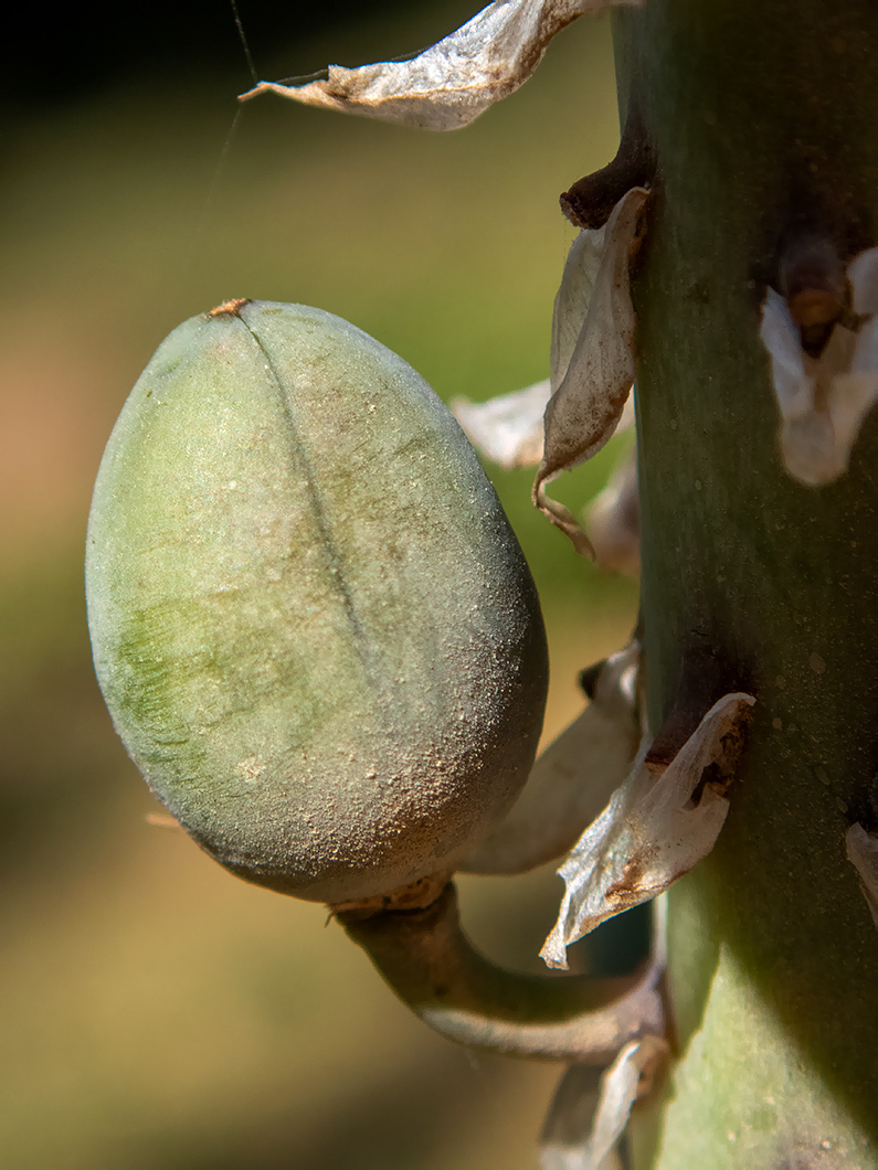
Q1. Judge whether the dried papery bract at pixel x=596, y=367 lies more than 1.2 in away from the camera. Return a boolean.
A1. true

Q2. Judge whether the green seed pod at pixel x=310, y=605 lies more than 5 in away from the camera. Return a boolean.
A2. false

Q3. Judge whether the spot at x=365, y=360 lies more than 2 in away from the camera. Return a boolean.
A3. true

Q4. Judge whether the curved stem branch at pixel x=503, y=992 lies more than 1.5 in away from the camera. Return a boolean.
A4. true

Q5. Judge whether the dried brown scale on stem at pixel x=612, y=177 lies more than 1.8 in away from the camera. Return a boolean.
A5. true

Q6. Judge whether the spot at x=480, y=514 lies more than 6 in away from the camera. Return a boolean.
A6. false

